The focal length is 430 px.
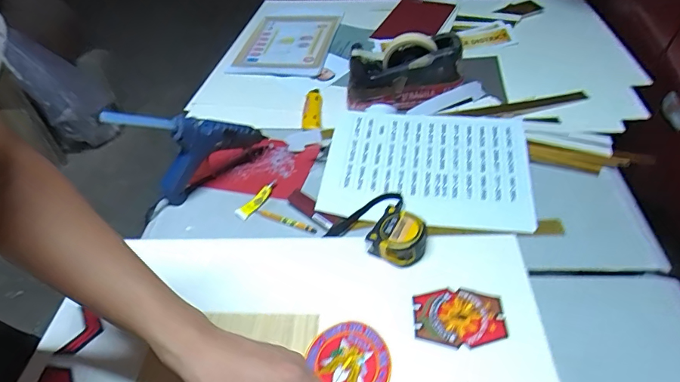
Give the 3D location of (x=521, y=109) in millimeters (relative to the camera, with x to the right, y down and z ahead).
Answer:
(316, -141, 744)

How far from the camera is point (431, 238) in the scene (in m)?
0.576

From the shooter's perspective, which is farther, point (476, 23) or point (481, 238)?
point (476, 23)

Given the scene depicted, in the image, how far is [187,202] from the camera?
0.666 meters

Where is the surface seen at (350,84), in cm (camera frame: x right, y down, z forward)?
(1.9, -19.0, 76.3)

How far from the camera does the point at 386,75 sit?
73.4 centimetres

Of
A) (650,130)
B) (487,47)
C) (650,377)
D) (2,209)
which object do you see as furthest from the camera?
(487,47)

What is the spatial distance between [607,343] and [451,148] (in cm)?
32.7

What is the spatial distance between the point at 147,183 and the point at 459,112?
175.3 centimetres

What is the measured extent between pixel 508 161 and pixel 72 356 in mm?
625

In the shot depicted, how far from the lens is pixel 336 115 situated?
0.812 meters

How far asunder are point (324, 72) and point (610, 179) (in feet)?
1.810

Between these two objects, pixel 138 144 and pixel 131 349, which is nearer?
pixel 131 349

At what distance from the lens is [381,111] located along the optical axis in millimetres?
727

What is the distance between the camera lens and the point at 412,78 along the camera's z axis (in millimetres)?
737

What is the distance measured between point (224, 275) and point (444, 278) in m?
0.312

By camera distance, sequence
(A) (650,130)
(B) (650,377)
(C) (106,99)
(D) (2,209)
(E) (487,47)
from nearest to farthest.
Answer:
(D) (2,209)
(B) (650,377)
(A) (650,130)
(E) (487,47)
(C) (106,99)

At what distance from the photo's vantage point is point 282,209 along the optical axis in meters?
0.640

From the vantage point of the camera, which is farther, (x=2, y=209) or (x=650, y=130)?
(x=650, y=130)

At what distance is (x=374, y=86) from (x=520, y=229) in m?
0.346

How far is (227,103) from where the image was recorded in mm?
852

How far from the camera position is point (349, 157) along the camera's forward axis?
0.677 meters

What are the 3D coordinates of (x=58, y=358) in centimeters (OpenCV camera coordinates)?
(-32.6, 19.4, 49.6)
